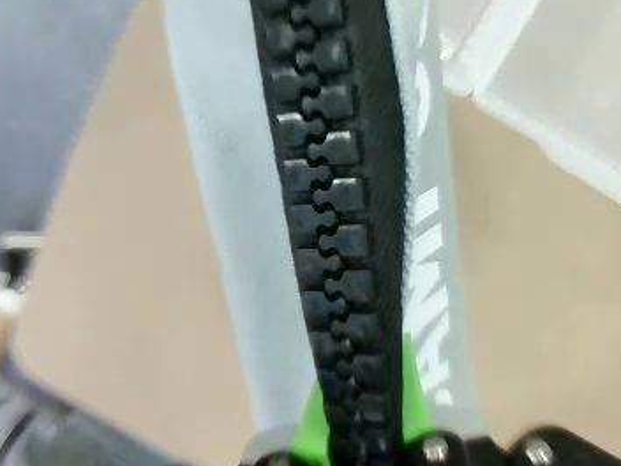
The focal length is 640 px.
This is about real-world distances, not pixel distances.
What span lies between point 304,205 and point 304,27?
0.092 ft

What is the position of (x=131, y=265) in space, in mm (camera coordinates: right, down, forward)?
(-155, 29, 540)

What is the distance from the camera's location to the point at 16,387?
166.4 centimetres

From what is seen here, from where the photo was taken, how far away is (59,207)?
1.738ft

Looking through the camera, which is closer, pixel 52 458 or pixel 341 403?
pixel 341 403

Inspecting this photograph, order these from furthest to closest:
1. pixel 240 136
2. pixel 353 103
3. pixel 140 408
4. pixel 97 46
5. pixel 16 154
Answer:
pixel 16 154 → pixel 97 46 → pixel 140 408 → pixel 240 136 → pixel 353 103

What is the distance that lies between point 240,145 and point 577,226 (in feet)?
1.40

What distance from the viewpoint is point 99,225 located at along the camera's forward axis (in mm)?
530

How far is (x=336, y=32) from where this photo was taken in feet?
0.31

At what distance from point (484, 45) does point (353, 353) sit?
0.34m

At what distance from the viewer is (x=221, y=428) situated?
0.58 metres

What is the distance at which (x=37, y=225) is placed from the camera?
1500mm

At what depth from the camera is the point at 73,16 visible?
52.12 inches

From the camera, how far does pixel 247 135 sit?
0.13m

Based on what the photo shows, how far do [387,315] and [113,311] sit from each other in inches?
19.34

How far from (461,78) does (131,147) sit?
268mm

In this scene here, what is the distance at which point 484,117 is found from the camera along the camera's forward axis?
47.0cm

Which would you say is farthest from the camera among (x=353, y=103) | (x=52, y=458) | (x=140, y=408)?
(x=52, y=458)

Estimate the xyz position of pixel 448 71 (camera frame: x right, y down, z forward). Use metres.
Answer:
(0.093, -0.109, 0.417)

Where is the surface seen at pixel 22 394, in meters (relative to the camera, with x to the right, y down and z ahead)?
(-0.825, 0.466, 1.668)

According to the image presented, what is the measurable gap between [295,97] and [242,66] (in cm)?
3.3

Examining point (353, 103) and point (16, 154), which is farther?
point (16, 154)

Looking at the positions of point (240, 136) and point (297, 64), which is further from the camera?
point (240, 136)
